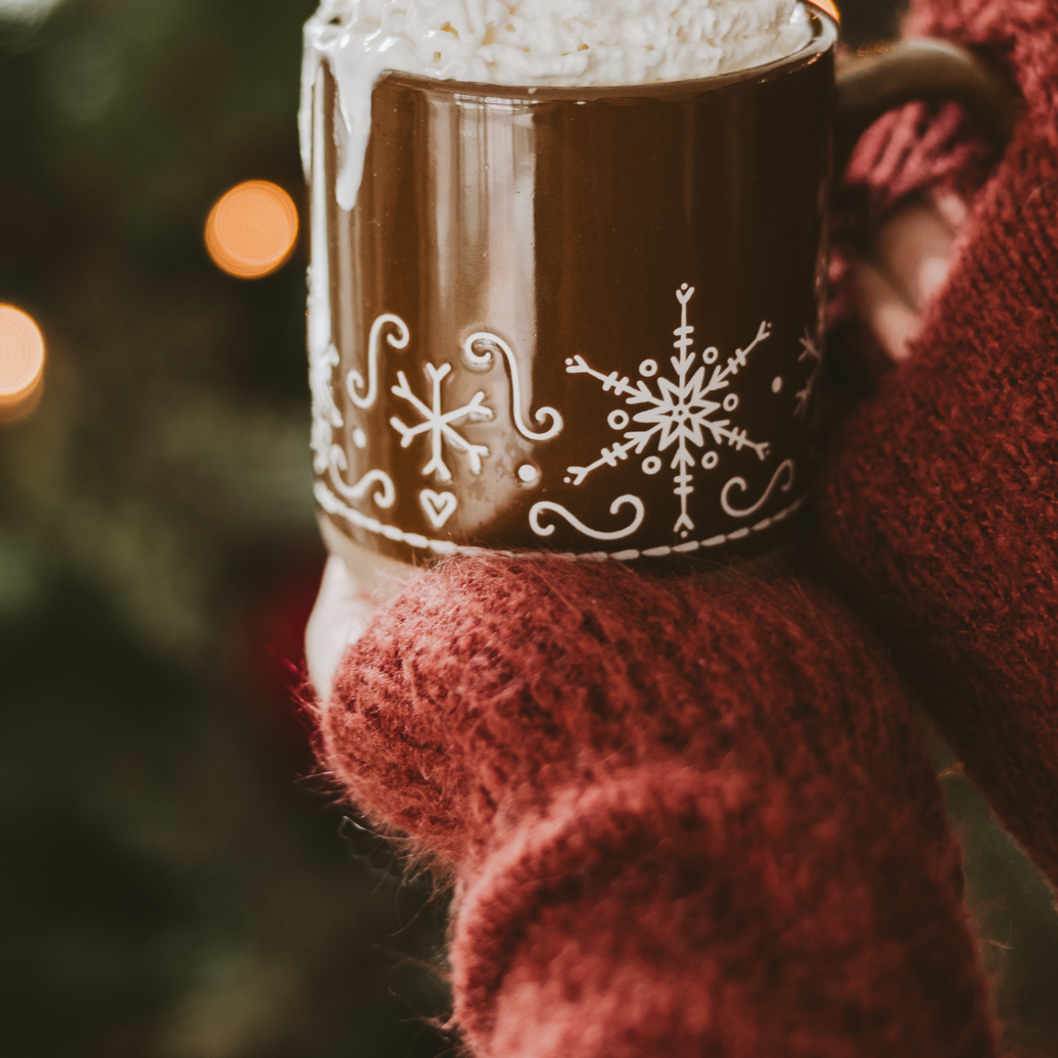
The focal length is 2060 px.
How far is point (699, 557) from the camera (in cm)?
33.9
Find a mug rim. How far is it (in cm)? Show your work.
Location: (621, 89)
Endpoints: (380, 85), (834, 43)
Size in the image = sqrt((834 - 380)^2 + (85 - 43)^2) = 456 px
True size ≈ 7.0 cm
Depth = focal length * true size / size in the image = 2060 * 7.0 / 456 = 31.6 cm
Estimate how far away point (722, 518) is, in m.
0.340
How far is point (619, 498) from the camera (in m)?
0.332
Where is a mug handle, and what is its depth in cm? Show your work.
Location: (920, 81)
Endpoints: (837, 91), (1012, 86)
Size in the image = sqrt((1012 - 837)^2 + (91 - 86)^2) = 175 px
True size ≈ 3.0 cm
Depth = focal length * true size / size in the image = 2060 * 3.0 / 175 = 35.3 cm
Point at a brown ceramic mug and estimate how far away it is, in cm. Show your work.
Location: (587, 309)
Endpoints: (321, 475), (976, 62)
Size in the image = sqrt((976 - 321)^2 + (475 - 62)^2) = 774 px
True size ≈ 12.4 cm
Depth = focal length * true size / size in the image = 2060 * 12.4 / 774 = 33.0 cm
